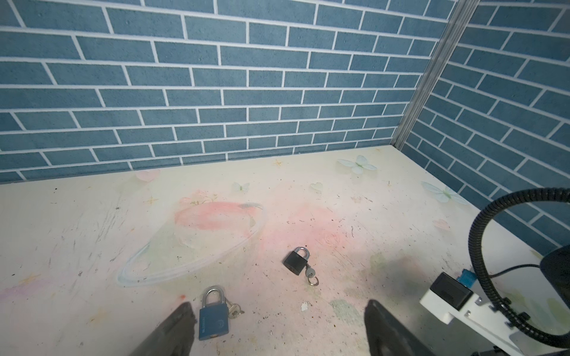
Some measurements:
Distance of the ringed key from the lens in inches? No need to be exact. Just the number.

14

The blue padlock less wide than 3.2 in?

Yes

how far away is the blue padlock from the camera in this shot
Answer in inches. No need to be exact. Just the number.

11

